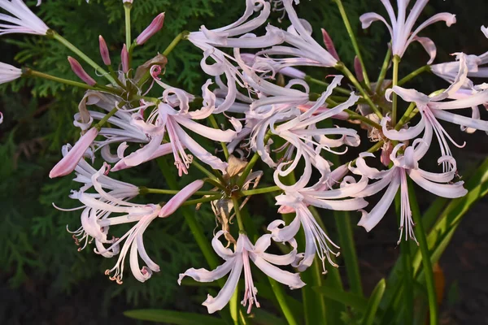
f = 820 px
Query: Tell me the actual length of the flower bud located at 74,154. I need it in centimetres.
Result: Around 3.1 cm, longest side.
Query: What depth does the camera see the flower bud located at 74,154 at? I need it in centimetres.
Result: It's 39.3 cm away.
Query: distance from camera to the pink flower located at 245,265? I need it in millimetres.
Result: It's about 413 mm away.
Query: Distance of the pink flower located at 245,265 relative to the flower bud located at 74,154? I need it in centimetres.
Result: Roughly 10.0 cm.
